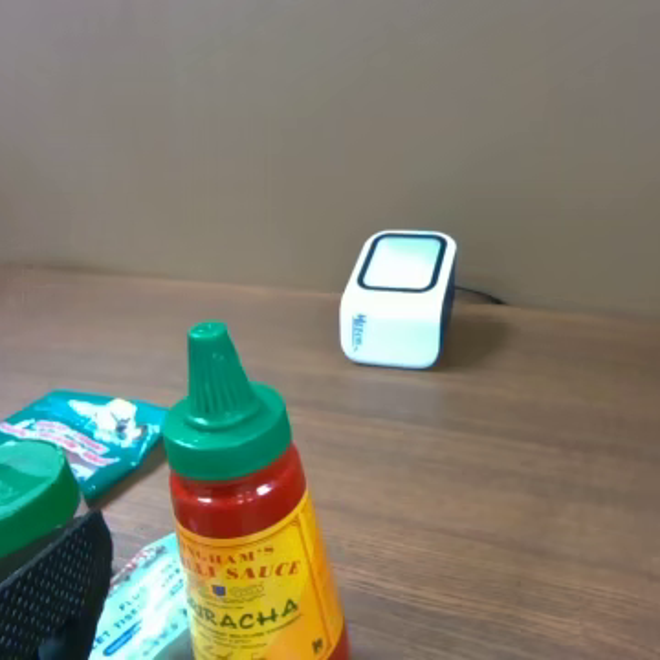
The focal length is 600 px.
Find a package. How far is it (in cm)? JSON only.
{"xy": [143, 613], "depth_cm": 26.1}
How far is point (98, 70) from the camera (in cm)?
66.5
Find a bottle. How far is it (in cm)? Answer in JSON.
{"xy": [263, 593], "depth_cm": 19.7}
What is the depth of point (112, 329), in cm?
63.2
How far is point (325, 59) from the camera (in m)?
0.59
